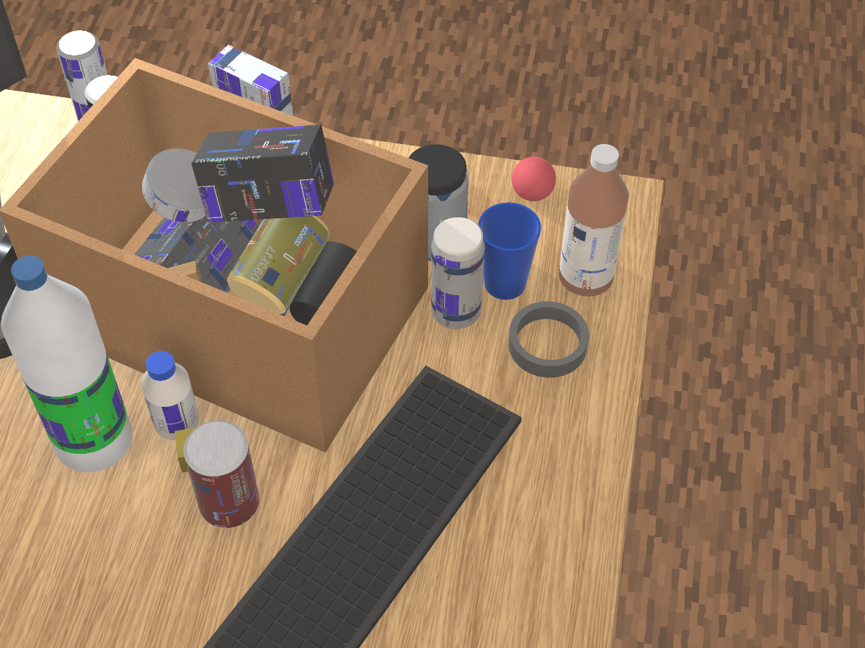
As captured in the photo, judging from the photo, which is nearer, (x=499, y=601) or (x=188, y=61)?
(x=499, y=601)

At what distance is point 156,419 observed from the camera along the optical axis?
1495 millimetres

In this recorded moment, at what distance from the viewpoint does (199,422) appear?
1.54 m

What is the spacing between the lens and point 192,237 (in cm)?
155.8

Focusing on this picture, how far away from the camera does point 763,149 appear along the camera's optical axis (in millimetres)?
3068

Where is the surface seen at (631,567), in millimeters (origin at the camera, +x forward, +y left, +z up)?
(2460, -363, -443)

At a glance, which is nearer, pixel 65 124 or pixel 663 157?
pixel 65 124

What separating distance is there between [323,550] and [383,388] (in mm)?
224

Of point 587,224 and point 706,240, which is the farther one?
point 706,240

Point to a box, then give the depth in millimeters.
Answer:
[264,173], 1441 millimeters

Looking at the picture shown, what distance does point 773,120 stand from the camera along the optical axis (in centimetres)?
312.1

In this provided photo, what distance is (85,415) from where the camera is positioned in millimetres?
1410

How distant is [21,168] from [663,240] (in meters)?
1.55

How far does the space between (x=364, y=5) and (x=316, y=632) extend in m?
2.26

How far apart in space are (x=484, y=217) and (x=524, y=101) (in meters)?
1.63

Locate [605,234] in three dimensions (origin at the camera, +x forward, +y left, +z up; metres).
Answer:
(1.549, -0.198, 0.103)

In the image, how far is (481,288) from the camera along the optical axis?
5.179 feet

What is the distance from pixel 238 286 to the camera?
148.6cm
